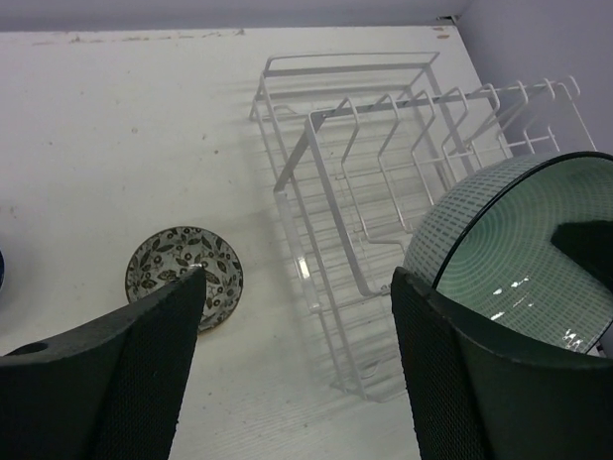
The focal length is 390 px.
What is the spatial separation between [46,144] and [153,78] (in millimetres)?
166

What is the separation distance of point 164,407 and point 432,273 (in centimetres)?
9.5

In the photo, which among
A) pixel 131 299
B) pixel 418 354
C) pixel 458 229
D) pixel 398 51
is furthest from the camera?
pixel 398 51

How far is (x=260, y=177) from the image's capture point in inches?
21.82

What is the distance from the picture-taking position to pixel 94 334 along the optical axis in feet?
0.29

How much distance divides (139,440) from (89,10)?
0.61 m

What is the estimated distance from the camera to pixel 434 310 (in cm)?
9.9

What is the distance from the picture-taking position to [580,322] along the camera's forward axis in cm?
17.5

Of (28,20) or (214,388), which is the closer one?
(214,388)

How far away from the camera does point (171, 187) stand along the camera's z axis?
1.683ft

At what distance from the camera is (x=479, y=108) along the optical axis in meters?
0.73

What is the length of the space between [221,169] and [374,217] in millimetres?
237

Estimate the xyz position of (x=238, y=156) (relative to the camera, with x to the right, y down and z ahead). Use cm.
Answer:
(-9.7, -10.5, 55.5)

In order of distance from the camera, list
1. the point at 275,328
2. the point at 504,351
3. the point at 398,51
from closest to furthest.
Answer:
1. the point at 504,351
2. the point at 275,328
3. the point at 398,51

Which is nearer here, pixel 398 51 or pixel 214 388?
pixel 214 388

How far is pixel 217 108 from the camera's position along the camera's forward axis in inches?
22.36

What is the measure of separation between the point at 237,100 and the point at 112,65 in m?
0.17

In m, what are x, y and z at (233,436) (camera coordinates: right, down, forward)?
(-0.085, 0.241, 0.448)

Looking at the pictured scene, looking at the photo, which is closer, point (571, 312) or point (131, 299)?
point (571, 312)

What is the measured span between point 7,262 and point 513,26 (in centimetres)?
87.9

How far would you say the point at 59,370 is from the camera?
0.226ft

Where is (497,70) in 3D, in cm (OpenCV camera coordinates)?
(38.1, -31.8, 75.8)

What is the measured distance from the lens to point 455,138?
0.69 metres
